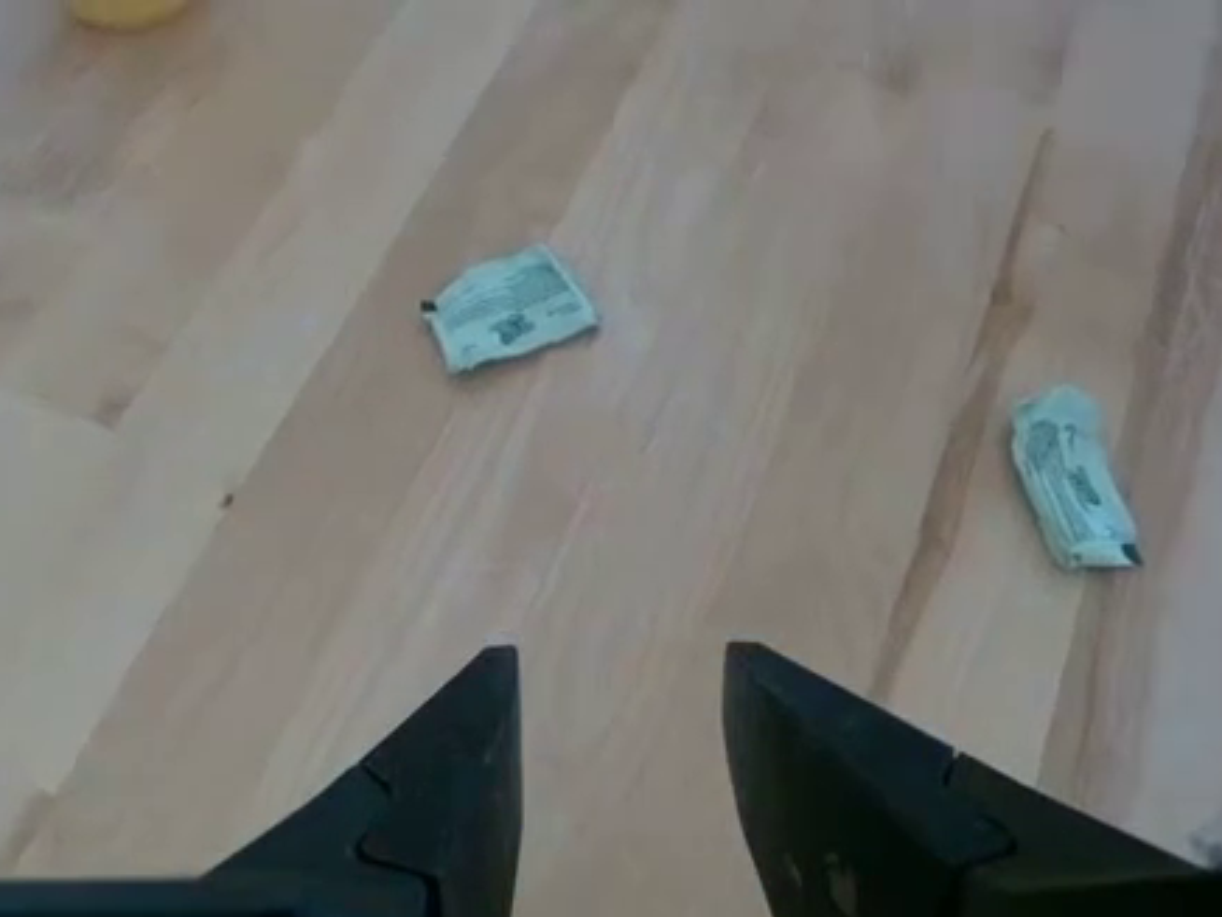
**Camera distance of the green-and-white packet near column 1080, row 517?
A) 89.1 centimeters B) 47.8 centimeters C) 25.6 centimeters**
C

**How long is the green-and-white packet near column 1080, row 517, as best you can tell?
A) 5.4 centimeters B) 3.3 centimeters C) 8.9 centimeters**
A

